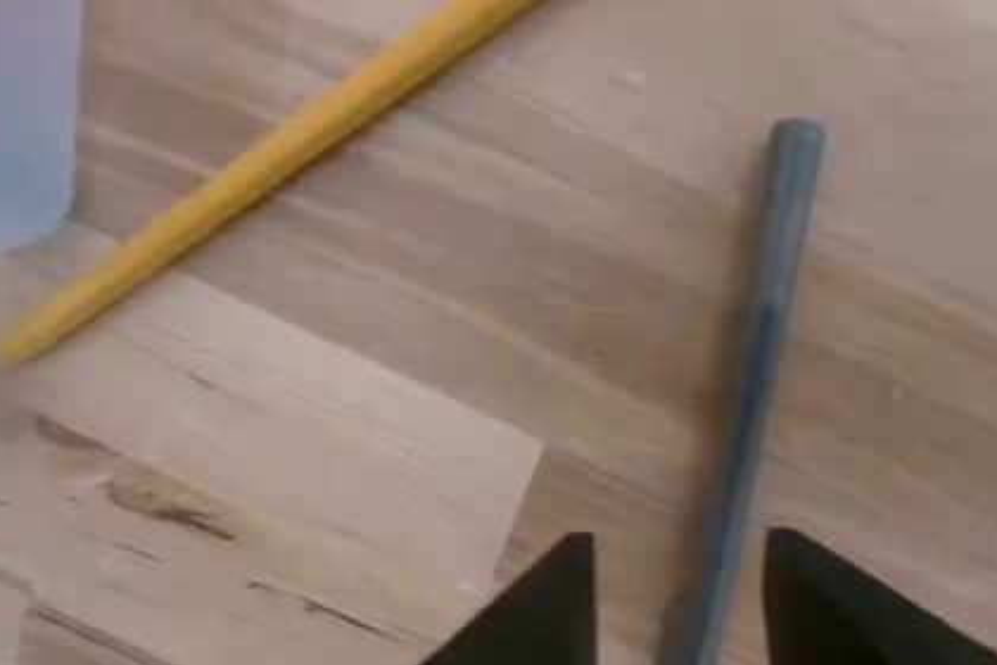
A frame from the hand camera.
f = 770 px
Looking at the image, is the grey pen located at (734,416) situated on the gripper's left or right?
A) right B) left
A
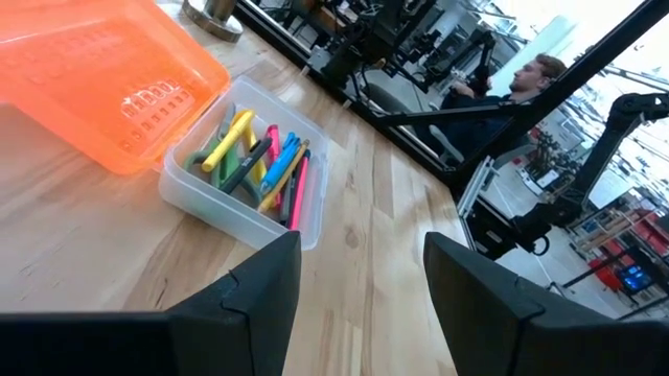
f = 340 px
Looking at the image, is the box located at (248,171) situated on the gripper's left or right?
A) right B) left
B
